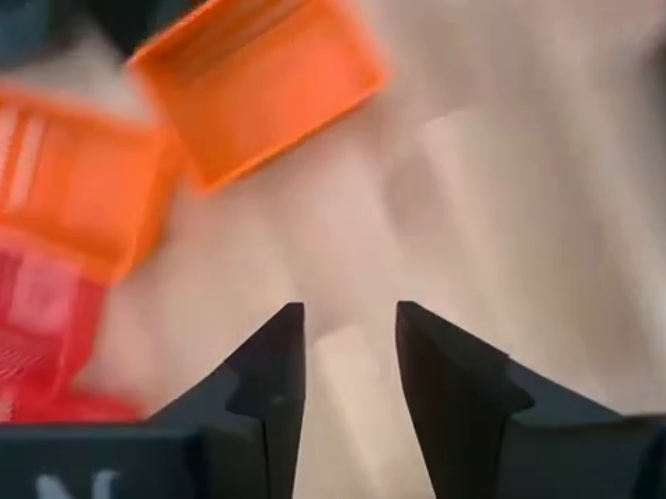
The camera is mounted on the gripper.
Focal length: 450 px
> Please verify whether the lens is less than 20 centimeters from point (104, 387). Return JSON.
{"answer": false}
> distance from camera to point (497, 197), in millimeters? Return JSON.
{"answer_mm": 340}
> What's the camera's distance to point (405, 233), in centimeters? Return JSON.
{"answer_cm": 35.0}
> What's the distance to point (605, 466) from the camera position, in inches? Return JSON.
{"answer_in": 1.7}
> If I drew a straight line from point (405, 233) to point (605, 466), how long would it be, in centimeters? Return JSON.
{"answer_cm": 31.0}
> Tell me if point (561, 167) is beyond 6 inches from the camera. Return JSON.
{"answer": true}
